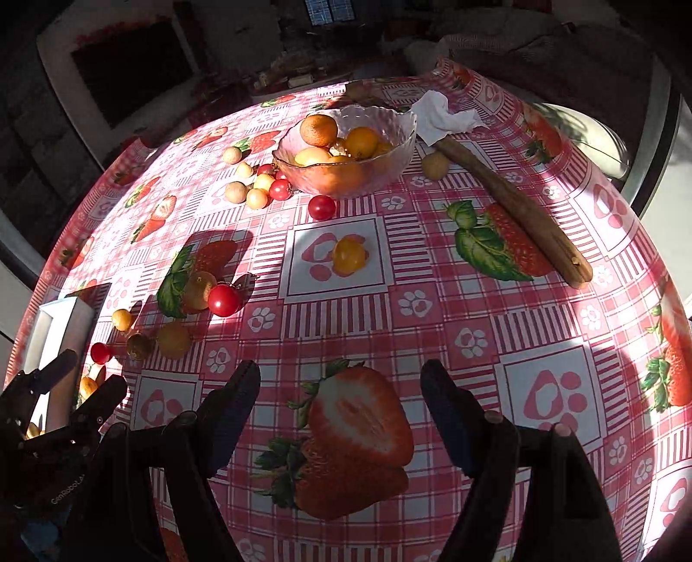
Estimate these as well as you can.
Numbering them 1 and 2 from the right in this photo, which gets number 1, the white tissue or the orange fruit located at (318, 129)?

the white tissue

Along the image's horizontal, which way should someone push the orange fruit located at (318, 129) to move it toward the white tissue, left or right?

right

